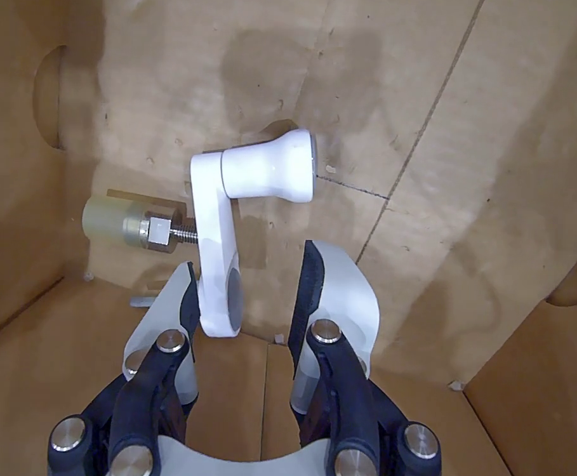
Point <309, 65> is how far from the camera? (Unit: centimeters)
Maybe 14 centimeters.
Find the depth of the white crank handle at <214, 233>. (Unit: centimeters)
Looks like 14 centimeters.
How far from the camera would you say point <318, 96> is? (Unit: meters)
Depth: 0.15 meters.
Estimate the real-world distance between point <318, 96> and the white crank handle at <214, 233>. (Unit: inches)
~3 inches
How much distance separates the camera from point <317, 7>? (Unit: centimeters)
Looks like 13 centimeters.
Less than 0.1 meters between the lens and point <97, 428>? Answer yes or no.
Yes
